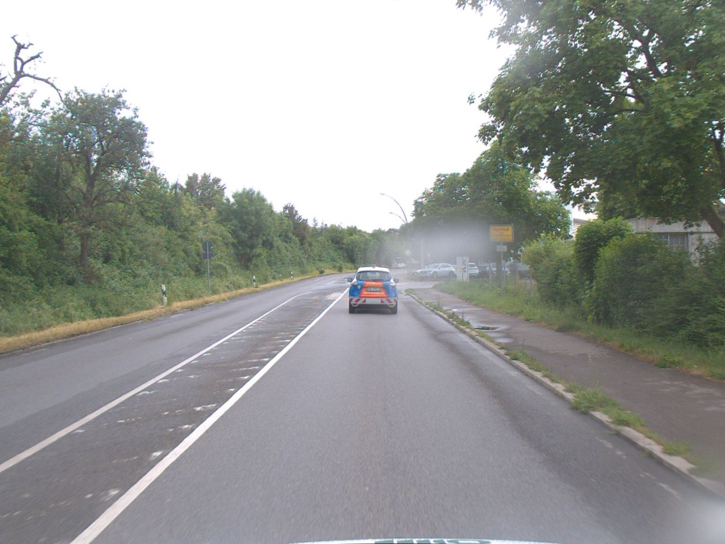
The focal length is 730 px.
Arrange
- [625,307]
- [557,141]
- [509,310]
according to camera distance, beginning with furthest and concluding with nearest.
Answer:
[509,310] → [625,307] → [557,141]

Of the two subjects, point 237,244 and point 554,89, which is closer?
point 554,89

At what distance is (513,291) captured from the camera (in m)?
30.0

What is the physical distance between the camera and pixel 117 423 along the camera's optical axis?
7538mm

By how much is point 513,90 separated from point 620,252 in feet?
17.4

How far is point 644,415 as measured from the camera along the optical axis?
7.21 metres

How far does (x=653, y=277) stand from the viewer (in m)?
15.0

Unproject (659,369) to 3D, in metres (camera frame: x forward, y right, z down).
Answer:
(10.57, 4.36, 1.36)

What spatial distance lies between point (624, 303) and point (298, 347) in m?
8.06

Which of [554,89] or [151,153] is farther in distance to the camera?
[151,153]

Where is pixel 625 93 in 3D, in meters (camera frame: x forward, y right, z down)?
(15.62, 5.70, -3.69)

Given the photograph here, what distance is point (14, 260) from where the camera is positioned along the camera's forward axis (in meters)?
23.6

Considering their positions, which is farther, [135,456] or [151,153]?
[151,153]

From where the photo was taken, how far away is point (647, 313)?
1621 cm

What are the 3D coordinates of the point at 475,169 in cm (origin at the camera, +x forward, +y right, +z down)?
(5394, 838, -727)

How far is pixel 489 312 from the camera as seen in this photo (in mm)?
24361

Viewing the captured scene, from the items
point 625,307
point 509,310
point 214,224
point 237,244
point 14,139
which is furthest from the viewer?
point 214,224

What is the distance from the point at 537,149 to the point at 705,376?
5869 millimetres

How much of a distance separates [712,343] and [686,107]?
4.18 m

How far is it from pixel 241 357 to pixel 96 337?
766cm

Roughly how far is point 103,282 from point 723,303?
25.7 meters

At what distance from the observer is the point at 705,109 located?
11305mm

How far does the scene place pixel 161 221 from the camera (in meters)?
49.0
